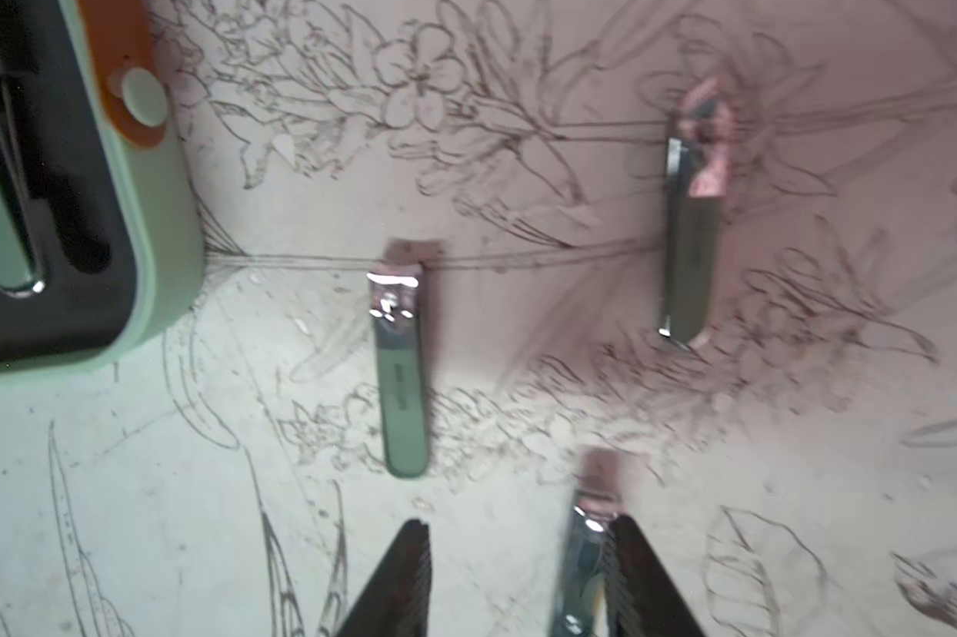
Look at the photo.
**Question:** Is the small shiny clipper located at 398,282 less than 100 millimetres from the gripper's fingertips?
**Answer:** Yes

